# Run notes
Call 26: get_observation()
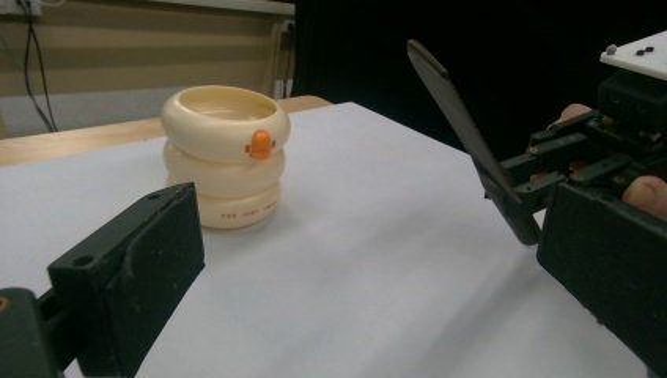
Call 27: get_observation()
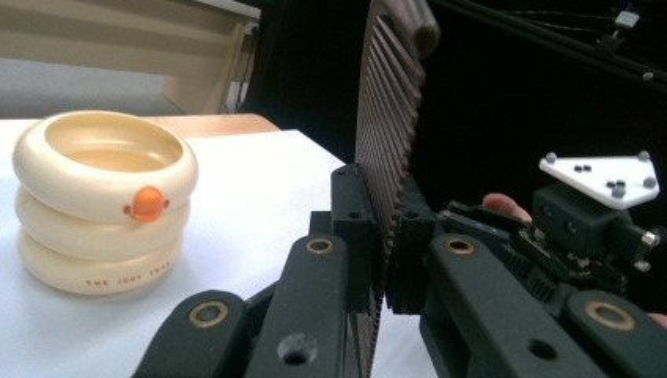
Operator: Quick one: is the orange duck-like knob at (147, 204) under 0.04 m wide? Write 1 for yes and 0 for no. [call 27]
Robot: 1
